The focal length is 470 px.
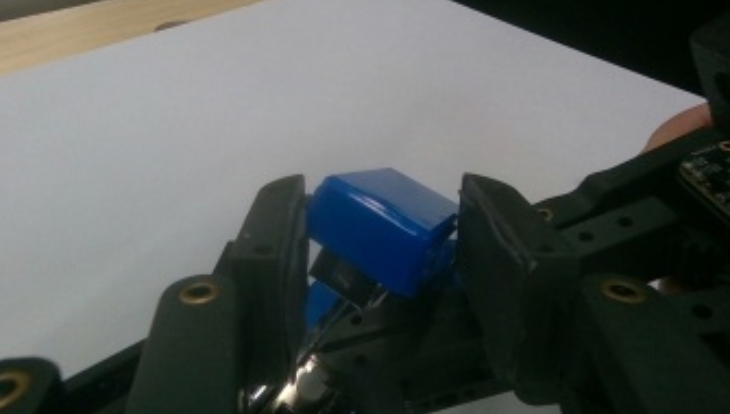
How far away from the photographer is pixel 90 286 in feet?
0.546

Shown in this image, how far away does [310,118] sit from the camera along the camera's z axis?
10.82 inches

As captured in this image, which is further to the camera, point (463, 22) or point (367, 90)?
point (463, 22)

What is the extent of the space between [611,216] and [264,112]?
201 mm

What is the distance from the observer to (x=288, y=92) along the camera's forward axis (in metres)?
0.290

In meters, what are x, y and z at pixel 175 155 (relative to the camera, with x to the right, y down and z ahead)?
(-0.093, -0.025, 0.226)

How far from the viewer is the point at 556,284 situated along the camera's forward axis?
70 millimetres

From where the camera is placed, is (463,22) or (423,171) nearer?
(423,171)

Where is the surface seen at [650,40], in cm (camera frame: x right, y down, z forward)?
(38.9, -22.8, 65.4)

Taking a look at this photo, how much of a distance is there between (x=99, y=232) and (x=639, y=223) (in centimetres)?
18.4

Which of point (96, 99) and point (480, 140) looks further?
point (480, 140)

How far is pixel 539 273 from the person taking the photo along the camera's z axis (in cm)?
7.0

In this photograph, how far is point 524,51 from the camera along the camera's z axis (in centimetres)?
42.5

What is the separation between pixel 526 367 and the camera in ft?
0.248

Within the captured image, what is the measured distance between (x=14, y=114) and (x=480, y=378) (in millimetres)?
244

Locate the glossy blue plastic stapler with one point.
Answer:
[382,223]

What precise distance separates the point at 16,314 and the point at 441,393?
0.468ft

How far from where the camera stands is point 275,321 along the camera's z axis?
2.96 inches
